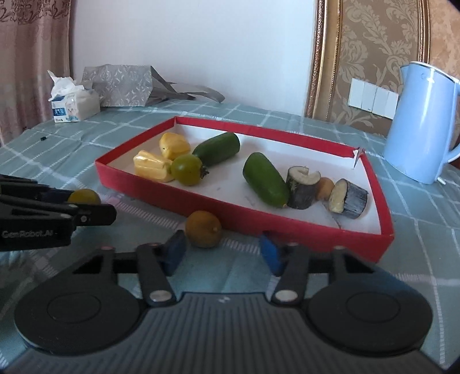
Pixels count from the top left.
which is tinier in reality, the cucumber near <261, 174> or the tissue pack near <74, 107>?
The cucumber.
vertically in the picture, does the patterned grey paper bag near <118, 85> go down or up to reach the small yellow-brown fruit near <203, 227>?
Down.
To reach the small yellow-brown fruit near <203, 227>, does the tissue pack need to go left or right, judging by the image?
Right.
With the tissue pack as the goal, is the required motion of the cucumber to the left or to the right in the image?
Left.
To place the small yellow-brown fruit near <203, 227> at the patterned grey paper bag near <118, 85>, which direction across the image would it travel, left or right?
Left.
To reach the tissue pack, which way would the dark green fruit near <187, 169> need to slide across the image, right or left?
Left.
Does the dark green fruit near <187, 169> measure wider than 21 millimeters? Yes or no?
Yes.
